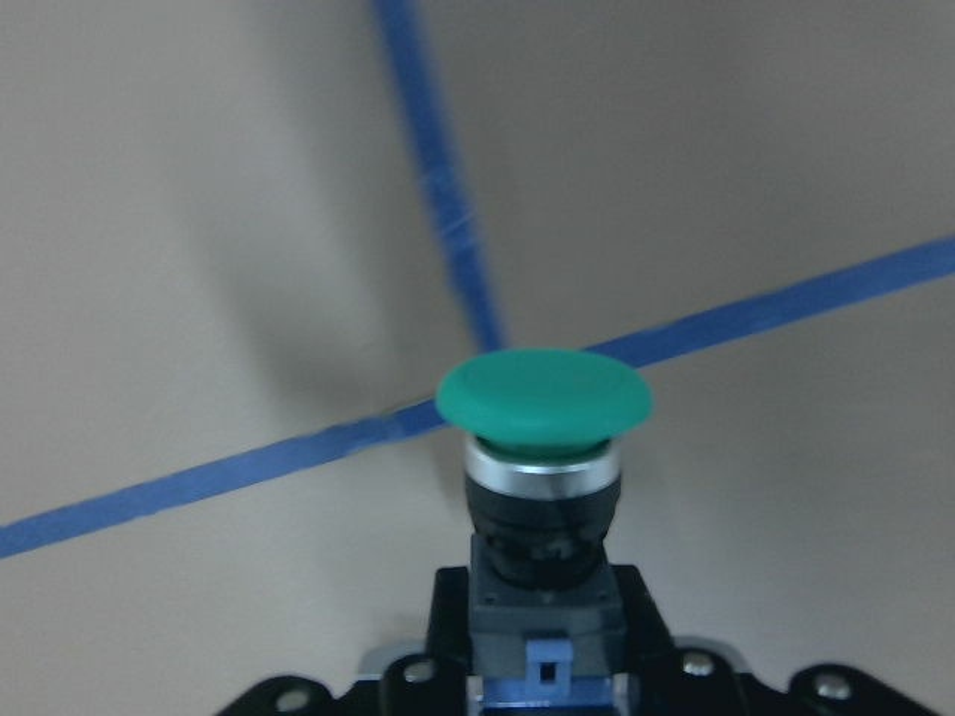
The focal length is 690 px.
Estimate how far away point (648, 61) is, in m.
0.177
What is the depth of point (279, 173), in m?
0.187
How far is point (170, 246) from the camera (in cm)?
19.3
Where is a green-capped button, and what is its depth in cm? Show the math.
Position in the image: (543, 402)
Edge pixels: (436, 399), (652, 399)
Size in pixels = 652 − 436 = 216 px
Real size ≈ 4.5 cm
Depth = focal length × real size ÷ size in pixels = 690 × 4.5 ÷ 216 = 14.4 cm
